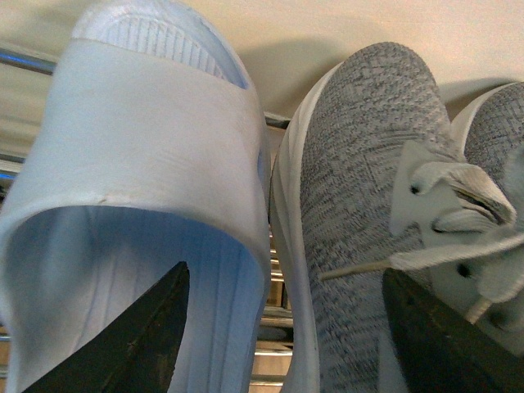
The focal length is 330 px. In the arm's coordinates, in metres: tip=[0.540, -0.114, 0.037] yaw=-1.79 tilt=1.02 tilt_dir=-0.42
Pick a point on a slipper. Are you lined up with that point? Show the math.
Slipper: pixel (140, 164)
Going straight down, the gripper lands at: (255, 292)
Error right in the picture ≈ -0.047 m
Error up in the picture ≈ 0.024 m
Picture right, in the arm's axes = (cos(yaw), sin(yaw)) = (cos(-1.79), sin(-1.79)) = (-0.217, -0.976)
Picture up, in the arm's axes = (-sin(yaw), cos(yaw)) = (0.976, -0.217)
Move = error right × picture right + error up × picture up = -0.047 × (-0.217, -0.976) + 0.024 × (0.976, -0.217) = (0.034, 0.041) m
Target = tip + move = (0.540, -0.114) + (0.034, 0.041) = (0.574, -0.073) m
Length of the move = √(0.034² + 0.041²) = 0.053 m
Lined up (within 0.02 m)? 0.053 ≥ 0.02, so no
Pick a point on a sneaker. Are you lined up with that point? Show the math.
Sneaker: pixel (361, 204)
Going straight down, the gripper lands at: (255, 292)
Error right in the picture ≈ 0.029 m
Error up in the picture ≈ 0.028 m
Picture right, in the arm's axes = (cos(yaw), sin(yaw)) = (cos(-1.79), sin(-1.79)) = (-0.217, -0.976)
Picture up, in the arm's axes = (-sin(yaw), cos(yaw)) = (0.976, -0.217)
Move = error right × picture right + error up × picture up = 0.029 × (-0.217, -0.976) + 0.028 × (0.976, -0.217) = (0.021, -0.034) m
Target = tip + move = (0.540, -0.114) + (0.021, -0.034) = (0.561, -0.148) m
Length of the move = √(0.021² + (-0.034)²) = 0.040 m
Lined up (within 0.02 m)? 0.040 ≥ 0.02, so no
